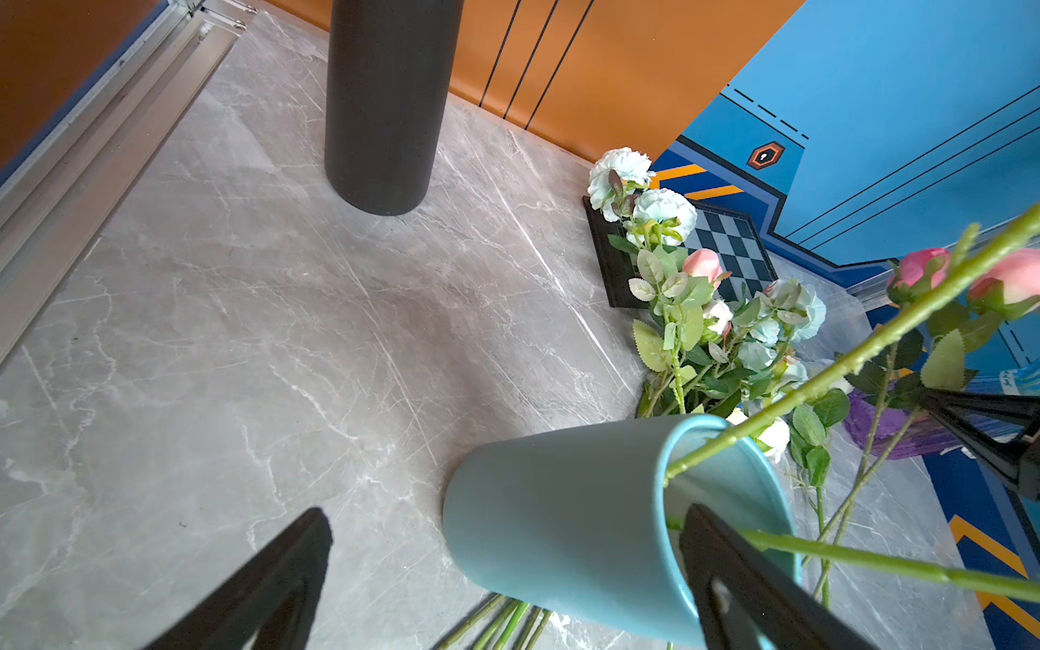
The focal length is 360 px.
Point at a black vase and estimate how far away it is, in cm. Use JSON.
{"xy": [391, 39], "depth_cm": 23.3}
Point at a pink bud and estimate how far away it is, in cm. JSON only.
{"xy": [702, 265], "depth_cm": 41.7}
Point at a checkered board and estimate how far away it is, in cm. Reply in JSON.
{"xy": [723, 231], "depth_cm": 55.3}
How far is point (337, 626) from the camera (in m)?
0.238
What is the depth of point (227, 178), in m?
0.317
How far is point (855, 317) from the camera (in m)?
0.720
